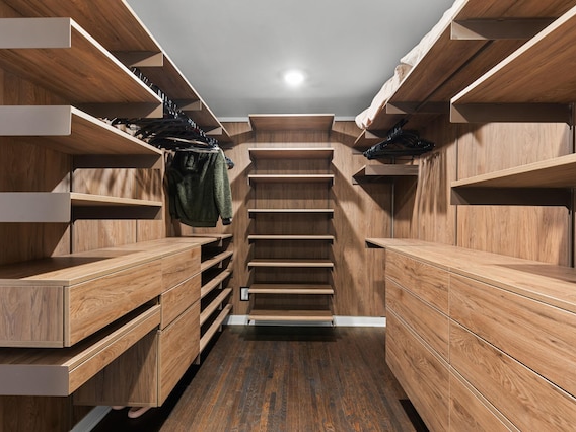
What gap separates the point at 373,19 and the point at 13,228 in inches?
82.1

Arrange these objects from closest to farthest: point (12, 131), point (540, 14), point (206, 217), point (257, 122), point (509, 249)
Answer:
point (12, 131)
point (540, 14)
point (509, 249)
point (206, 217)
point (257, 122)

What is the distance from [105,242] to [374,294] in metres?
2.59

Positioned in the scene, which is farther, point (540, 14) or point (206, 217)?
point (206, 217)

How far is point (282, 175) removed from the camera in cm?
297

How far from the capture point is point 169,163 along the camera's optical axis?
2731 millimetres

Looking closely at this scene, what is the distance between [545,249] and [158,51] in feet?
6.59

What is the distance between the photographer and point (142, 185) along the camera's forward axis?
225cm

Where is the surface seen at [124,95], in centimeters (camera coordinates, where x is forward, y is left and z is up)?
(143, 75, 55)

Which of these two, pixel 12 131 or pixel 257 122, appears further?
pixel 257 122

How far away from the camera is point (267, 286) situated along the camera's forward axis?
3.17m

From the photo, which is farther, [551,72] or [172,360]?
[172,360]

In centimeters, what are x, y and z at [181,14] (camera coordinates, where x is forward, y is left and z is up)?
(181, 62, 117)

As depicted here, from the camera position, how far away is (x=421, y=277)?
1494mm

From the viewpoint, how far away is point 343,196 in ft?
11.1

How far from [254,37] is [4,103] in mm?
1400

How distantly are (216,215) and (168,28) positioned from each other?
1294mm

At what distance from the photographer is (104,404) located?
1.50 m

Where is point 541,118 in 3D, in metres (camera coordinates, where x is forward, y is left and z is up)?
(1.24, -1.01, 0.39)

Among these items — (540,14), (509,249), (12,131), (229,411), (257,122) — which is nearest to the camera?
(12,131)

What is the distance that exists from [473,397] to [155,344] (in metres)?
1.38

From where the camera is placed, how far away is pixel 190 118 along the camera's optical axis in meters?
2.50

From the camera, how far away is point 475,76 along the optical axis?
5.42ft
